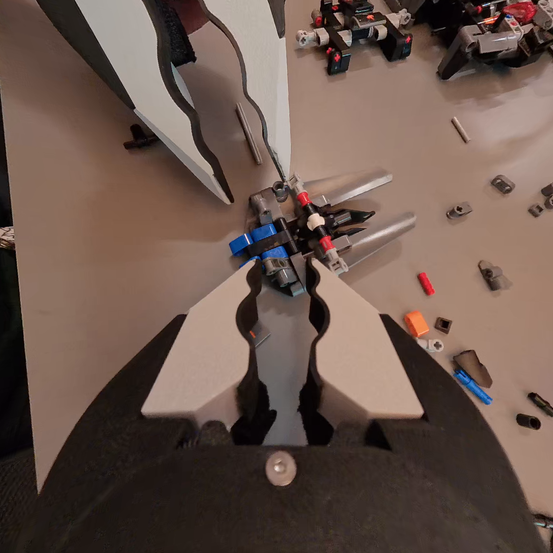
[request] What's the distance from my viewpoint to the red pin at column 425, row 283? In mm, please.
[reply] 169 mm.
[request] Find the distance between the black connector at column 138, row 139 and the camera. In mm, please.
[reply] 193 mm.
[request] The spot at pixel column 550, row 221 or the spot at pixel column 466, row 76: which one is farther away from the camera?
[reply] The spot at pixel column 466, row 76.
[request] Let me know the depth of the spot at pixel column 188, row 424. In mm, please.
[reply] 60 mm.
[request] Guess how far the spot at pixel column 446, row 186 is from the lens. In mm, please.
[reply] 197 mm.
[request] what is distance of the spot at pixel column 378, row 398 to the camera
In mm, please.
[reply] 64 mm.
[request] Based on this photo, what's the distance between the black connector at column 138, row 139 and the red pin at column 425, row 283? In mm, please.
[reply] 221 mm.
